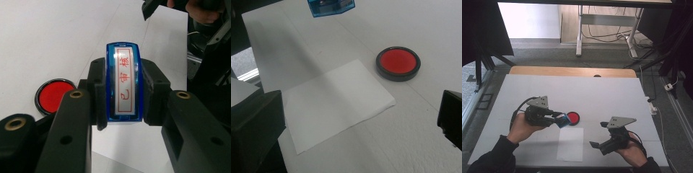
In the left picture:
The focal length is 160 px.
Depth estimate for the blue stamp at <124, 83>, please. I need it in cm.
~10.2 centimetres

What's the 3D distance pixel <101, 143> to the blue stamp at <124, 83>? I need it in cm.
~15.0 centimetres

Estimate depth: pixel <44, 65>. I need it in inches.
~11.1 inches

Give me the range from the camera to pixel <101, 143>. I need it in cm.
~22.3 centimetres

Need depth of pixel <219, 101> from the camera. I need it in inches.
~12.4 inches

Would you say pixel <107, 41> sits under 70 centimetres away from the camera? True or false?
true

